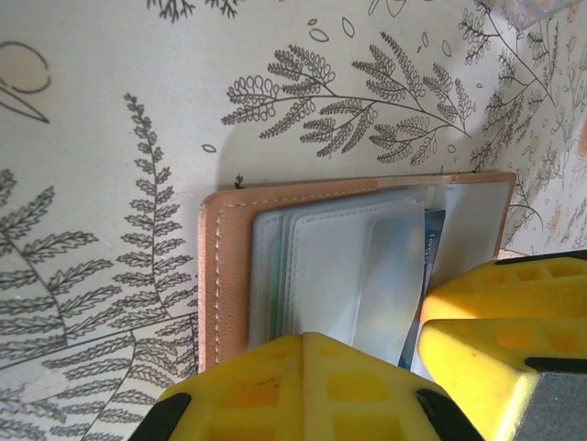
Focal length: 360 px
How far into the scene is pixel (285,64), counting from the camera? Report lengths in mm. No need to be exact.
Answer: 83 mm.
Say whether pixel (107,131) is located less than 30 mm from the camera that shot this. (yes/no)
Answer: No.
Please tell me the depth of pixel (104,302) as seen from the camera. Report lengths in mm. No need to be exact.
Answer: 72 mm.
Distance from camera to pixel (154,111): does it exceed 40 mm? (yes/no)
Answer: Yes.
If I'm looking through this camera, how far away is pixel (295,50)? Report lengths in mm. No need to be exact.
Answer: 84 mm.
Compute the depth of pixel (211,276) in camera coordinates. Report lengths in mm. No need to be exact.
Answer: 82 mm.
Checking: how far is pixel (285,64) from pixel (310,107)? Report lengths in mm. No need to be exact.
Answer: 13 mm.
